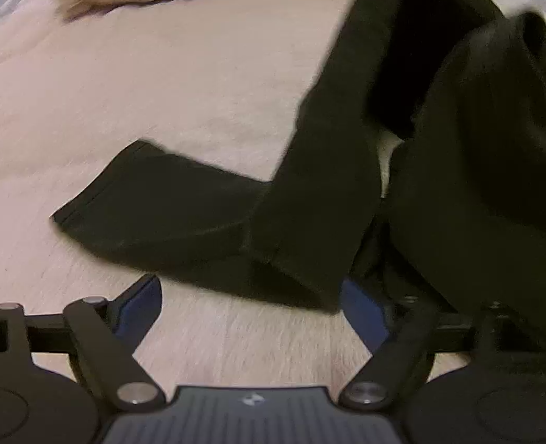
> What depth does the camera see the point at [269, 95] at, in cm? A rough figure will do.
41 cm.
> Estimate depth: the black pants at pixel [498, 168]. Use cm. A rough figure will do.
18 cm.
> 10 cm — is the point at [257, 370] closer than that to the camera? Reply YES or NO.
NO.
